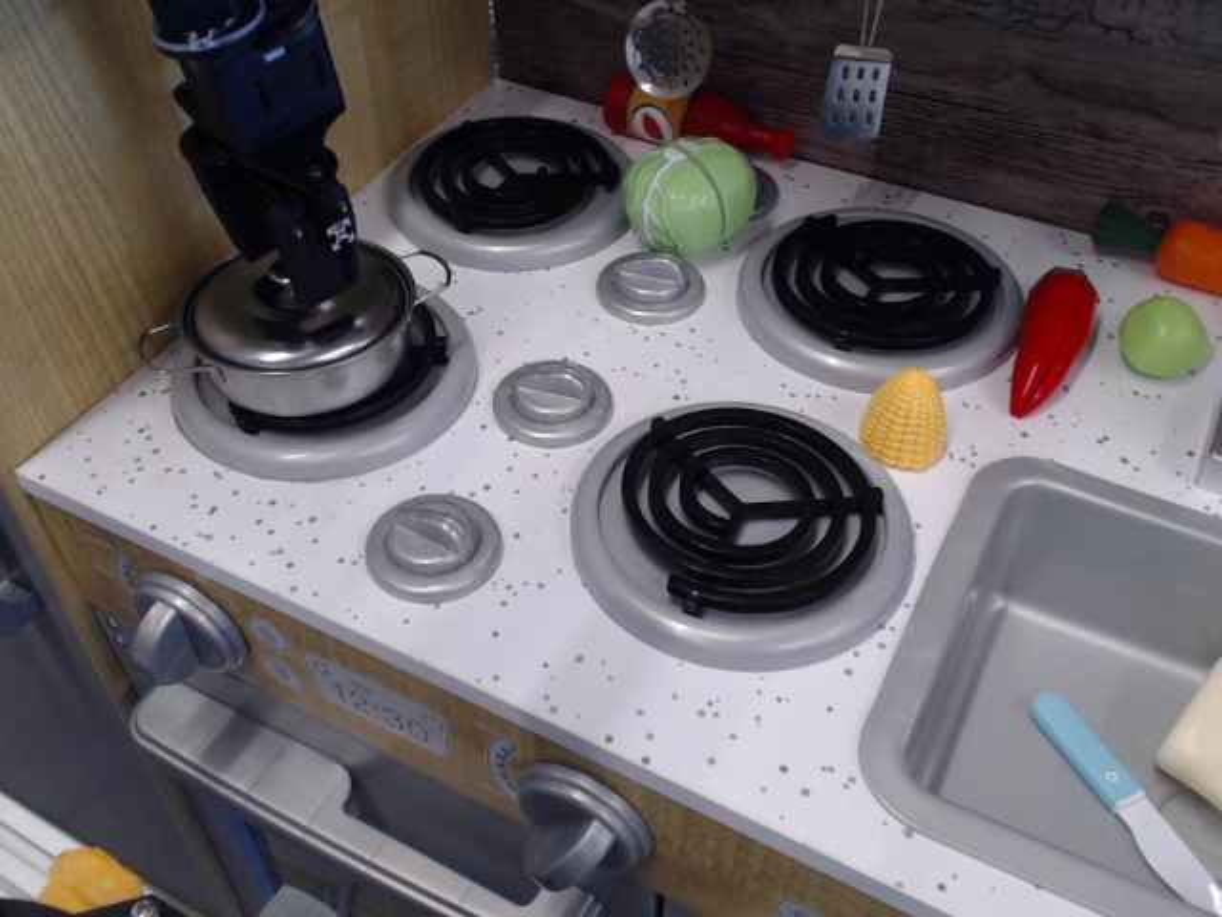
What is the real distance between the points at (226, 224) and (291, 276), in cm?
5.0
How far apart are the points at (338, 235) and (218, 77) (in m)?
0.066
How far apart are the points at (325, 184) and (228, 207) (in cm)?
8.5
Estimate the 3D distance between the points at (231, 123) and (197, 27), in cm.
3.4
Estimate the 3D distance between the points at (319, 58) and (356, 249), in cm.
7.0
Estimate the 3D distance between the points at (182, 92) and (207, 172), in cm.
3.3
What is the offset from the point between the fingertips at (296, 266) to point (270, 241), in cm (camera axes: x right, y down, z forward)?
-1.5, -1.3, 1.3
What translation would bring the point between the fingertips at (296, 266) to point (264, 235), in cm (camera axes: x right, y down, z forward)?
-1.6, -1.4, 0.9
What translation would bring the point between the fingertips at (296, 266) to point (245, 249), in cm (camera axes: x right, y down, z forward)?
-2.3, -0.8, 0.6
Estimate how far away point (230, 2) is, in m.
0.385
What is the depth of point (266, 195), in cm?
44.2
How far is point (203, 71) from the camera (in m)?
0.400
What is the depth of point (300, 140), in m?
0.424
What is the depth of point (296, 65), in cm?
41.6
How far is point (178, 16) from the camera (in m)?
0.387
